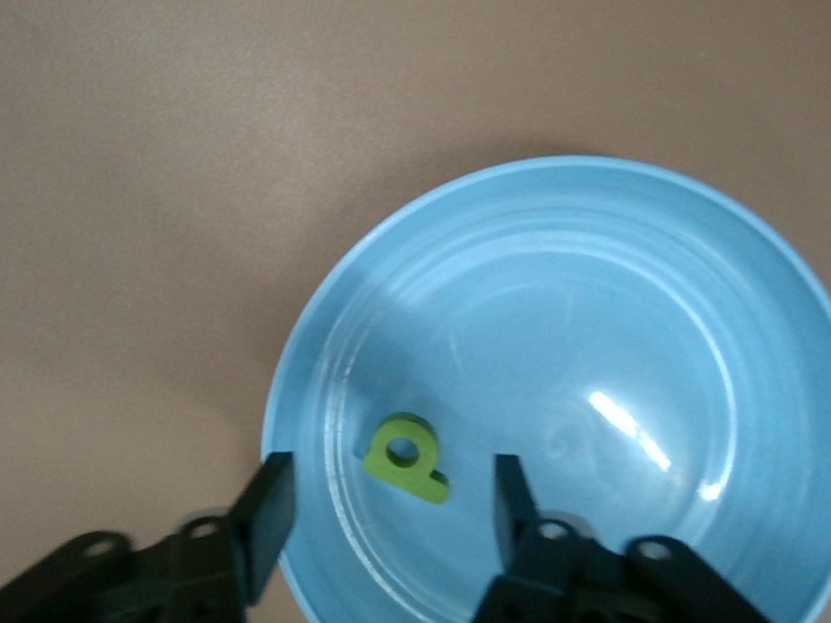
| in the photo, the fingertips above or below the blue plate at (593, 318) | Below. |
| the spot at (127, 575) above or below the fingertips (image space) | Below. |
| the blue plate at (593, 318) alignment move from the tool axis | Right: 7.0 cm / up: 5.2 cm. |
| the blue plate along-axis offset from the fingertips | 3.3 cm. |
